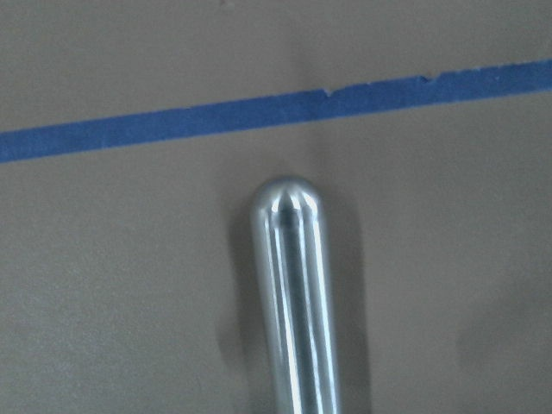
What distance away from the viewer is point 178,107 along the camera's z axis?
130 millimetres

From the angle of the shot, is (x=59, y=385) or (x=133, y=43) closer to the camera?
(x=133, y=43)

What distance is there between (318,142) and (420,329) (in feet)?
0.271

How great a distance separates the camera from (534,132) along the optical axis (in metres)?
0.133

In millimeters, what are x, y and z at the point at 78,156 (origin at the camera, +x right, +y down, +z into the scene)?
(-66, -18, 134)

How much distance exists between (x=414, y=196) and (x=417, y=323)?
0.051 metres

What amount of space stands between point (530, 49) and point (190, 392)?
17.4 centimetres

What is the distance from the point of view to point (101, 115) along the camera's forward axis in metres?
0.130

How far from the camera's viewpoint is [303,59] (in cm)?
12.5

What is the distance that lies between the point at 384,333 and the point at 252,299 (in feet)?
0.173

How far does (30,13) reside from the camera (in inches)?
4.78

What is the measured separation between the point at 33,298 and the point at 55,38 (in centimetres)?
9.3

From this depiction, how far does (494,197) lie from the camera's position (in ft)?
0.457

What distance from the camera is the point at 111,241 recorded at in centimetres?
14.3

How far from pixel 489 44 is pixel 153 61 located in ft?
0.344

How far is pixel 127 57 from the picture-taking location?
125mm

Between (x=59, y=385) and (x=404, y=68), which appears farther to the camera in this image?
(x=59, y=385)

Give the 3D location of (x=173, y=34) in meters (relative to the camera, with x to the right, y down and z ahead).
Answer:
(-0.032, -0.054, 0.123)

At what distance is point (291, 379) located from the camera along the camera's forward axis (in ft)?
0.466

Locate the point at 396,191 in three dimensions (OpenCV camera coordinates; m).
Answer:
(0.041, -0.006, 0.138)
